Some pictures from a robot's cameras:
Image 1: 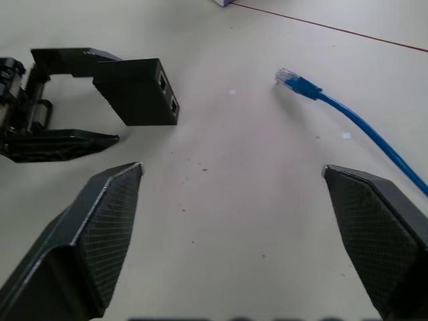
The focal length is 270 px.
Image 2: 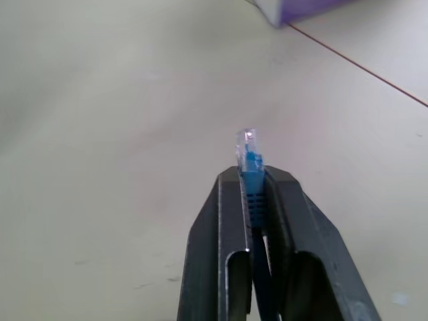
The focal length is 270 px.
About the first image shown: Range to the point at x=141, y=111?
approximately 7.9 inches
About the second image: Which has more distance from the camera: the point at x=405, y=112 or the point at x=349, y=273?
the point at x=405, y=112
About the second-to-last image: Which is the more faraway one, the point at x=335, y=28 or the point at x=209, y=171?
the point at x=335, y=28
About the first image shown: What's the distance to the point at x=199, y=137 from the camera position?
approximately 8.1 inches
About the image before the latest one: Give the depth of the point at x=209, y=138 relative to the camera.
approximately 8.0 inches
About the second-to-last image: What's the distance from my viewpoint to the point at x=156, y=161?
approximately 7.9 inches
